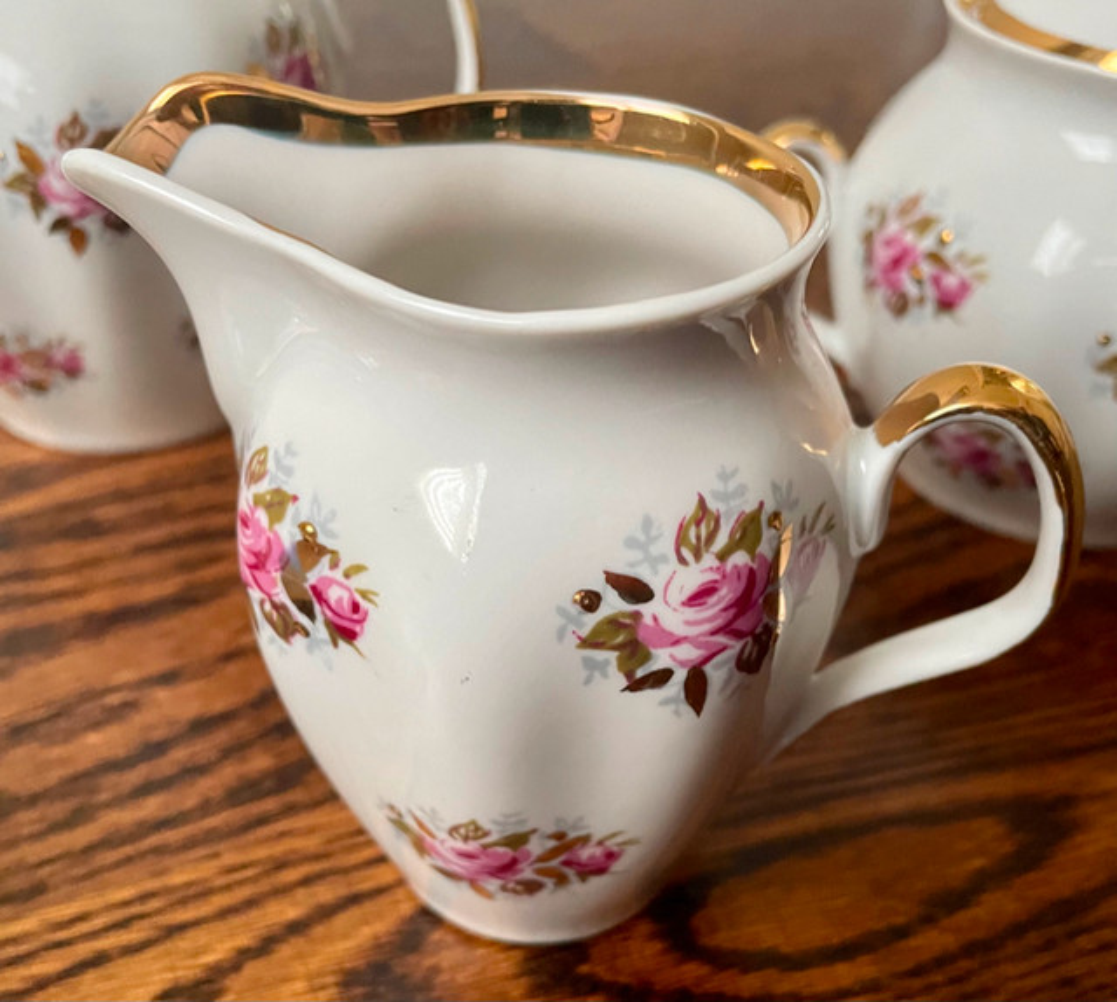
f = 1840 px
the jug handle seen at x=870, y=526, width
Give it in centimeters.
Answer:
2.7 cm
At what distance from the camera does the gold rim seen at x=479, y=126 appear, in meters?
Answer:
0.225 m
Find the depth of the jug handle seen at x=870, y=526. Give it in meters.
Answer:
0.209 m
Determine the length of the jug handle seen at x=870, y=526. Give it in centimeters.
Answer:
5.1 cm
